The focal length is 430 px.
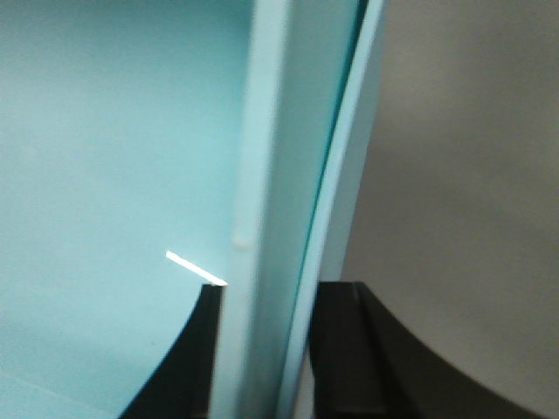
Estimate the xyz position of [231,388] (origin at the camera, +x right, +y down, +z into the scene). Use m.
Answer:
(-0.008, 0.033, 0.073)

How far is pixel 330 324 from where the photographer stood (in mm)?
94

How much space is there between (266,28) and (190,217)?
15.1 cm

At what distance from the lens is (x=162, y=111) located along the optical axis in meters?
0.195

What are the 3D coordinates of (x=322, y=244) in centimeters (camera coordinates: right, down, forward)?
(1.0, 1.2, 10.2)

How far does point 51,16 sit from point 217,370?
181 millimetres

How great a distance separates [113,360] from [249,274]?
17.3 cm

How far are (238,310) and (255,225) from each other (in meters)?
0.016

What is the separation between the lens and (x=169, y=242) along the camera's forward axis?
0.667 feet

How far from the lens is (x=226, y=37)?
0.617 feet

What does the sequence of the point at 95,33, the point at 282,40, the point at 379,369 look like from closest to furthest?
the point at 282,40 → the point at 379,369 → the point at 95,33

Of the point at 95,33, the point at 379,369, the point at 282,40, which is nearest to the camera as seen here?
the point at 282,40

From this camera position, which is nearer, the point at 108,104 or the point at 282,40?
the point at 282,40

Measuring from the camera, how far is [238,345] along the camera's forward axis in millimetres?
73

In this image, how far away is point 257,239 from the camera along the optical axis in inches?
2.69

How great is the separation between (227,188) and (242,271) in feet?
0.439

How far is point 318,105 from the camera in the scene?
0.093 metres

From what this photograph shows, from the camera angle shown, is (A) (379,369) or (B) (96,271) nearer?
(A) (379,369)

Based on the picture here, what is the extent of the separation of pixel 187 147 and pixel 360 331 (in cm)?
13.2

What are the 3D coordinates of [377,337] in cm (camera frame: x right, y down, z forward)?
(2.0, 2.8, 8.6)

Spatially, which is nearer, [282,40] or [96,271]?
[282,40]

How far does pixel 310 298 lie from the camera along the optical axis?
9.9cm

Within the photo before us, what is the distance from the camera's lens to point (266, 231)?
7.2 centimetres
